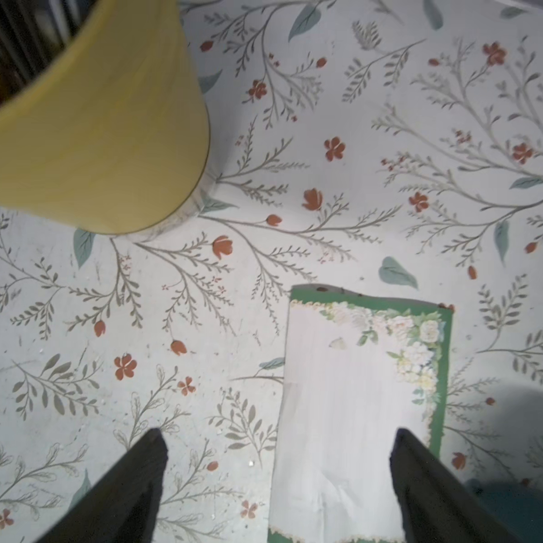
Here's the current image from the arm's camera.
hand move to the yellow cup:
6 centimeters left, 8 centimeters up, 4 centimeters forward
range to the stationery paper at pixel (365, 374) from gripper tips:
14 centimeters
